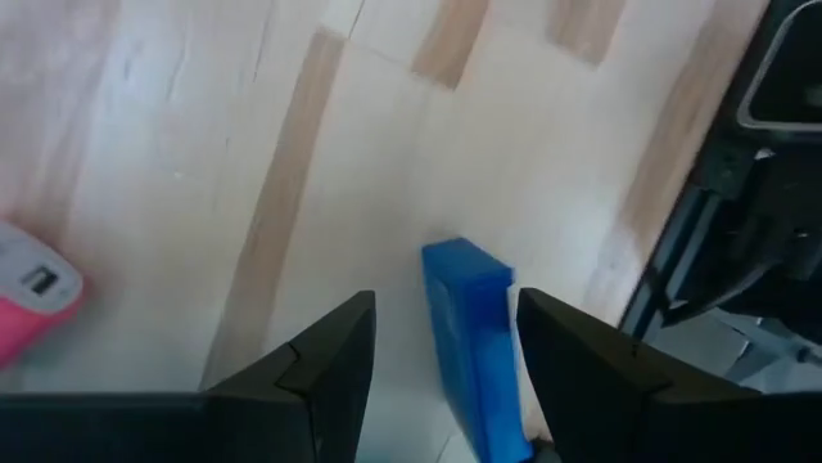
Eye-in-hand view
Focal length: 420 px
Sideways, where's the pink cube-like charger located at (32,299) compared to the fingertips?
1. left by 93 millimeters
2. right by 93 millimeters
1
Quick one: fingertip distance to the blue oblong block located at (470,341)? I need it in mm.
10 millimeters
